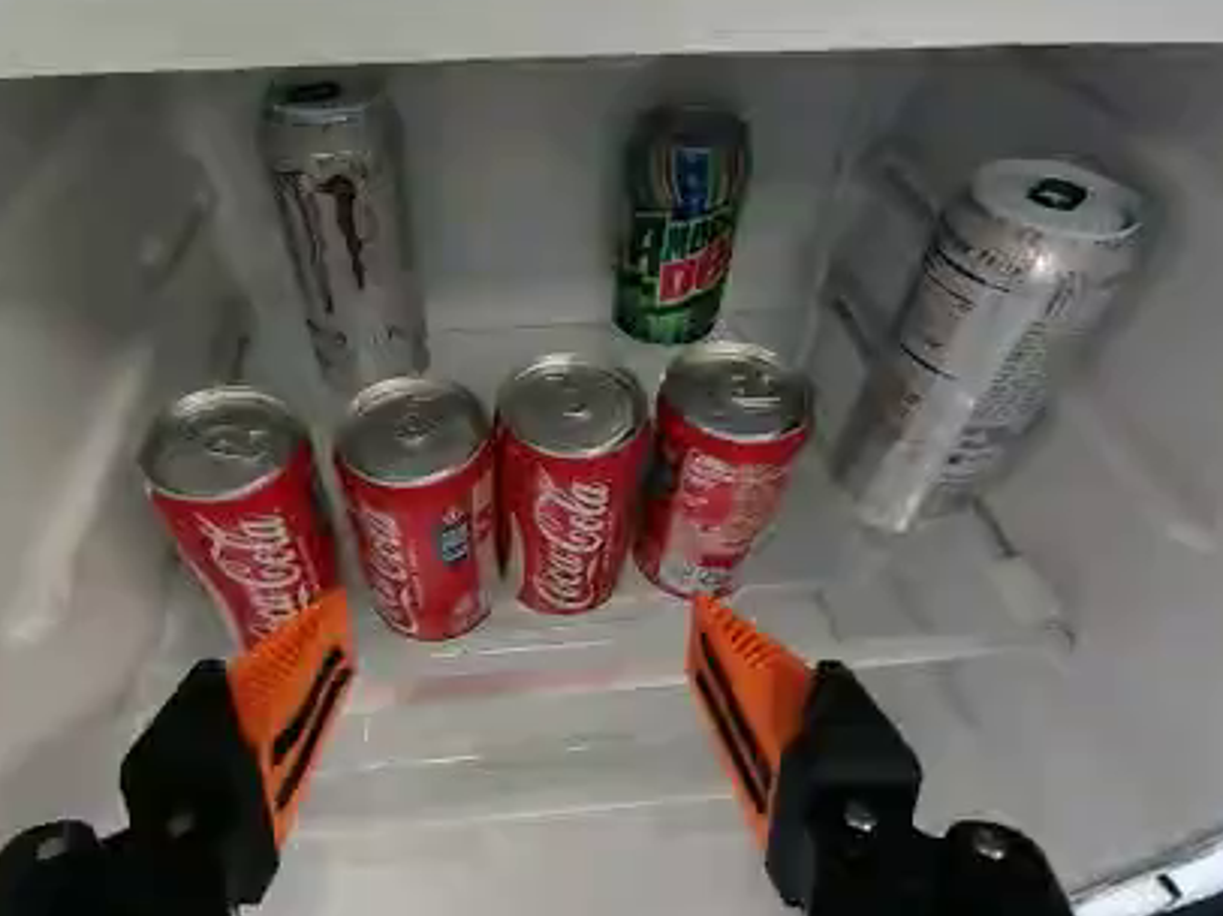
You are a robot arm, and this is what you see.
- the green can located at (688, 155) max extent: 0.123 metres
- farther object (the red can located at (227, 456) | the silver can located at (326, 125)): the silver can
- grip width for the green can located at (688, 155): 0.058 metres
- dist the silver can located at (326, 125) to the red can located at (227, 456): 0.158 metres
